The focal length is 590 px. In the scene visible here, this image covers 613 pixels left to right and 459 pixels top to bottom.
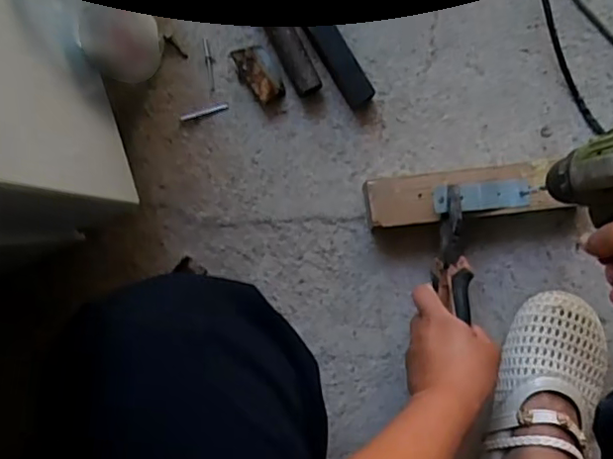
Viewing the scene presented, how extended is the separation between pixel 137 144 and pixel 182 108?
0.193ft

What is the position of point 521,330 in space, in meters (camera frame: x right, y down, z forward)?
(0.213, 0.101, 0.587)

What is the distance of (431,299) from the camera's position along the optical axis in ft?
1.78

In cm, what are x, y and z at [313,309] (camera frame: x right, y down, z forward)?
(0.7, 8.2, 61.1)

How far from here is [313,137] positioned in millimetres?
605

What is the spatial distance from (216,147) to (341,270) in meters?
0.18

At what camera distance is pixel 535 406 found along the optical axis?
547 millimetres

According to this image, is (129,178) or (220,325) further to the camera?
(129,178)

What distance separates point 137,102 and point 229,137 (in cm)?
9.7

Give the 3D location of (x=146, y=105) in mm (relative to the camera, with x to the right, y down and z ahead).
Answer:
(-160, -124, 596)

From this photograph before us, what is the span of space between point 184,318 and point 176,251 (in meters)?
0.23

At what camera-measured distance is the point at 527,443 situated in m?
0.54

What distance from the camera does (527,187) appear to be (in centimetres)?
57.8

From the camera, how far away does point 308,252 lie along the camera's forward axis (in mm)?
609

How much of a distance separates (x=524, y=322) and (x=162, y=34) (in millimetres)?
459

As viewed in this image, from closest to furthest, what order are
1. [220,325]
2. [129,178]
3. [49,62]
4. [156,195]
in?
[220,325], [49,62], [129,178], [156,195]

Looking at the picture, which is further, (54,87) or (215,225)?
(215,225)

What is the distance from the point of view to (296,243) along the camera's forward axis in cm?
60.7

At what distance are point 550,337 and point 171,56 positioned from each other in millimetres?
464

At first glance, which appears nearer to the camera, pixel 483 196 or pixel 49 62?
pixel 49 62

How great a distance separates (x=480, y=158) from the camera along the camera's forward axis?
24.23 inches

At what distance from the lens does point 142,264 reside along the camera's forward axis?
1.995ft

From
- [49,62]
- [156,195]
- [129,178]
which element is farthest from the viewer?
[156,195]
